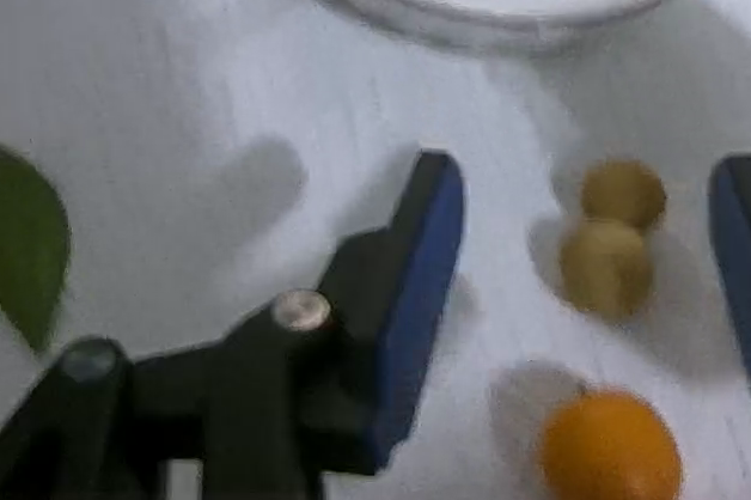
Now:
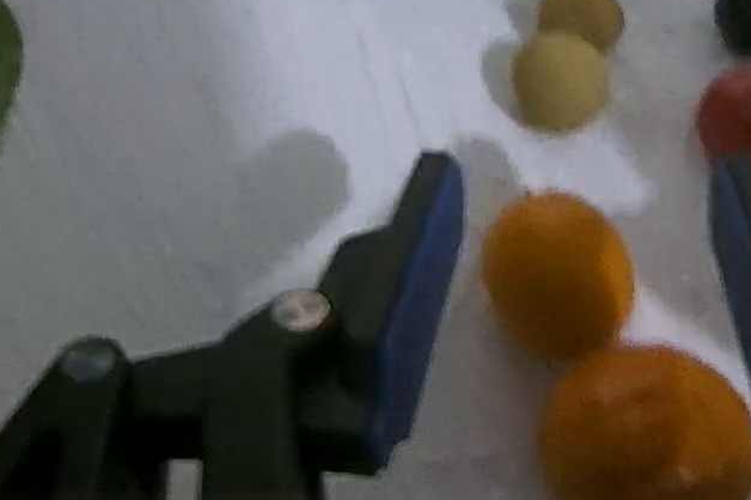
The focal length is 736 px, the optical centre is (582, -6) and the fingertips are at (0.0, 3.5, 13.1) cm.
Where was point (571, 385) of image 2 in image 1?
out of view
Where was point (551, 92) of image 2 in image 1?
[598, 281]
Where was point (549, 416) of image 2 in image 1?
out of view
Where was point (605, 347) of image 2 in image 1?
out of view
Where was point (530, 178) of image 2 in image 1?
[581, 368]
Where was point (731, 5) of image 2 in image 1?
out of view
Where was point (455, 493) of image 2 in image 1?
out of view
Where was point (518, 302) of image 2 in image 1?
[573, 483]
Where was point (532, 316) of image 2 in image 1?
[587, 495]
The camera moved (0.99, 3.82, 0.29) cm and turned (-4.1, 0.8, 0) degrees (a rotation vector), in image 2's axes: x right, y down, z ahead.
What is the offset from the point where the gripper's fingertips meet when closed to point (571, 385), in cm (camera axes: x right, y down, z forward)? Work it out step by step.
Match in image 1: out of view, so can't triangulate
Depth by eye ≈ 12.6 cm
Right of the camera ≈ -0.2 cm
Down from the camera ≈ 7.4 cm
From the fingertips = (right, down, depth) − fingertips = (-0.2, 7.4, 12.6) − (0.0, 3.5, 13.1) = (-0.2, 3.9, -0.5) cm
Between the fingers? no
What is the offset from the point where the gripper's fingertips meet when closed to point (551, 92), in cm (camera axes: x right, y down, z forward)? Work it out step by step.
Match in image 1: (598, 281)
Lens distortion: too large to triangulate
Depth by eye ≈ 18.8 cm
Right of the camera = (x − centre x) × depth / focal length = (551 − 582) × 18.8 / 736 = -0.8 cm
Down from the camera = (y − centre y) × depth / focal length = (92 − (-6)) × 18.8 / 736 = 2.5 cm
From the fingertips = (right, down, depth) − fingertips = (-0.8, 2.5, 18.8) − (0.0, 3.5, 13.1) = (-0.8, -1.0, 5.7) cm
Between the fingers? no
